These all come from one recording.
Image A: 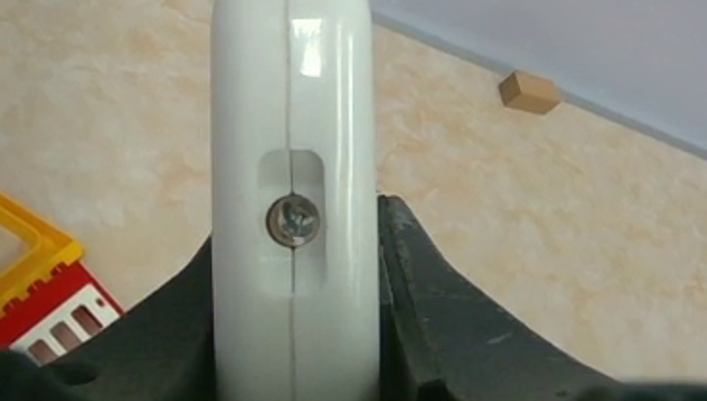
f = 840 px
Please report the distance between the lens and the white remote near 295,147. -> Depth: 83 mm.
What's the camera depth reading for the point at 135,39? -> Maybe 578 mm.
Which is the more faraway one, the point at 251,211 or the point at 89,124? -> The point at 89,124 is deeper.
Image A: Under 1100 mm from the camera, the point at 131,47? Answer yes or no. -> Yes.
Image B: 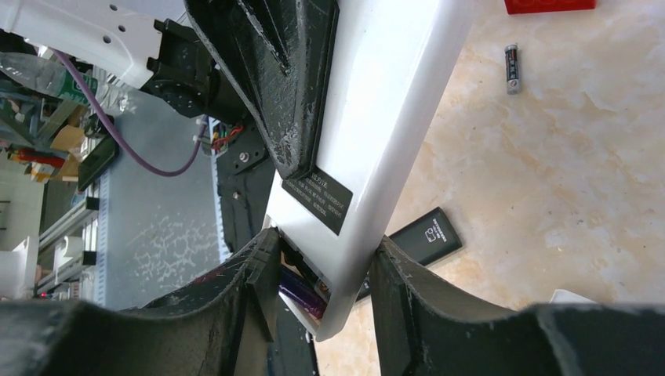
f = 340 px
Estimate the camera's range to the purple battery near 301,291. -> Estimated at 134 mm.
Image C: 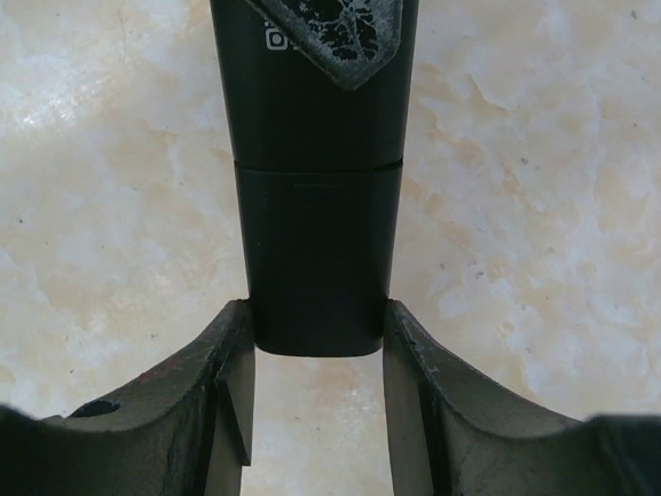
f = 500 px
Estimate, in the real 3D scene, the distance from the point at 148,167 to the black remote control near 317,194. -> roughly 150 mm
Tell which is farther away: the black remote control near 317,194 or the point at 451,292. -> The point at 451,292 is further.
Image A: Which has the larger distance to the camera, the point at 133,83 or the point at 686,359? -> The point at 686,359, I'd say.
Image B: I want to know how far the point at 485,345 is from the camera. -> Close to 43 mm.
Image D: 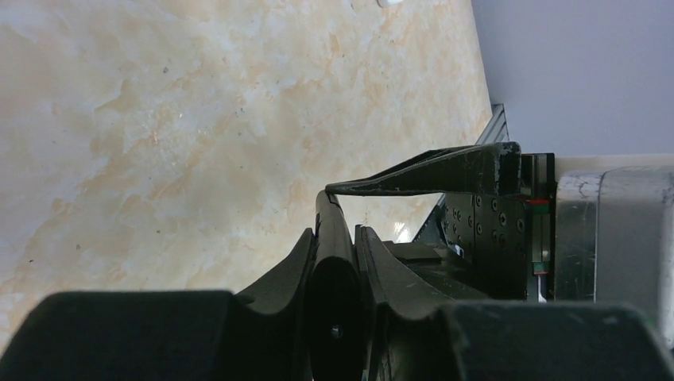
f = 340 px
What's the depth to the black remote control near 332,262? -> Depth: 93 mm.
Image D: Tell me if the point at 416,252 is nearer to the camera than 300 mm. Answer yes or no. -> Yes.
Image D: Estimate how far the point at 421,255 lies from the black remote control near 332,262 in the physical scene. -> Roughly 116 mm in a straight line.
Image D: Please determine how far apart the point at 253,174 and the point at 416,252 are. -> Straight line: 148 mm.
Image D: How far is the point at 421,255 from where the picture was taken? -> It's 197 mm away.
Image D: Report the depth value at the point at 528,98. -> Roughly 744 mm from the viewpoint.
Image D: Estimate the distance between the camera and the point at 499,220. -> The camera is 158 mm from the point at 499,220.
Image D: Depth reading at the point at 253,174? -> 281 mm from the camera.
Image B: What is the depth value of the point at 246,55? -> 127 mm or so.
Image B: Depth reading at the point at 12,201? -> That's 3450 mm.
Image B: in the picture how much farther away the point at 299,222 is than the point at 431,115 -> My estimate is 33 mm.
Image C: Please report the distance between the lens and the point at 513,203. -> Its depth is about 248 mm.
